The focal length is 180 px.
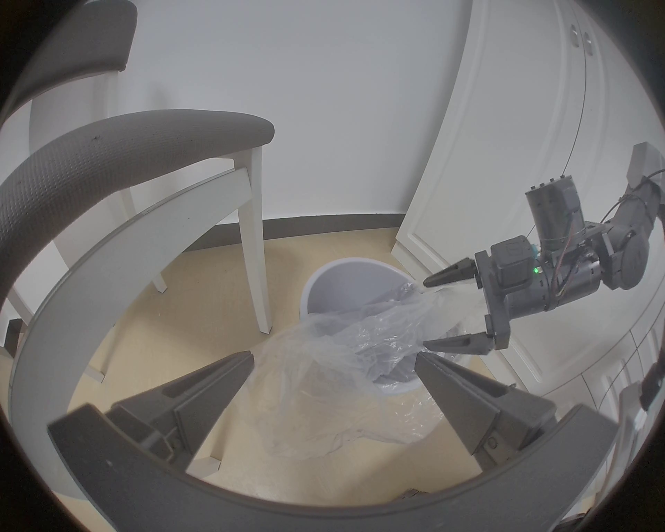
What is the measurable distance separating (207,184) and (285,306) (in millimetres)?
420

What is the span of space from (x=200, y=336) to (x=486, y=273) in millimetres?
570

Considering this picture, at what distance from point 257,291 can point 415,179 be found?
937 mm

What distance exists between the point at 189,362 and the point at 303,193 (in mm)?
646

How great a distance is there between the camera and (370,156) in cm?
65.7

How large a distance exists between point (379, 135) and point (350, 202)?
309mm

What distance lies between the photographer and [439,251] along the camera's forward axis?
22.46 inches

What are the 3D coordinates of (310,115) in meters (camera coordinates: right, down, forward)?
(-0.070, -0.482, 0.464)

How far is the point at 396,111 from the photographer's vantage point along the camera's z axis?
1.796 feet

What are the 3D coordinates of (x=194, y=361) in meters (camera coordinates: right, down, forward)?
(-0.322, 0.223, 0.324)

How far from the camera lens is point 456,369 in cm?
6.1

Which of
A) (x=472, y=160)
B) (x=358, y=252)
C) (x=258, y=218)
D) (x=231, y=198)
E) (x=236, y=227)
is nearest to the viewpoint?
(x=231, y=198)

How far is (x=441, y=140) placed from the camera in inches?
17.94

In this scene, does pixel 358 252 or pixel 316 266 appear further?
pixel 358 252

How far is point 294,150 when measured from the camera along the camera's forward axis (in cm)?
52.7

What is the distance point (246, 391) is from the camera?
1.022 ft

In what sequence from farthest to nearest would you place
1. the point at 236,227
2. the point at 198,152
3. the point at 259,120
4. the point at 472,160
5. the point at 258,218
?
the point at 236,227 → the point at 472,160 → the point at 258,218 → the point at 259,120 → the point at 198,152

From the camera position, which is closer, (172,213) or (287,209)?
(172,213)

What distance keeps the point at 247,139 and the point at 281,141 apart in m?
0.474

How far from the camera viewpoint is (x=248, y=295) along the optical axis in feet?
1.629

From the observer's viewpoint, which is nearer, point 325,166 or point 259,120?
point 259,120

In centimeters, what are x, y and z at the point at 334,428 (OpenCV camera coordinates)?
(0.4, 33.0, 28.5)

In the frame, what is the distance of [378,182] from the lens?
2.509 ft
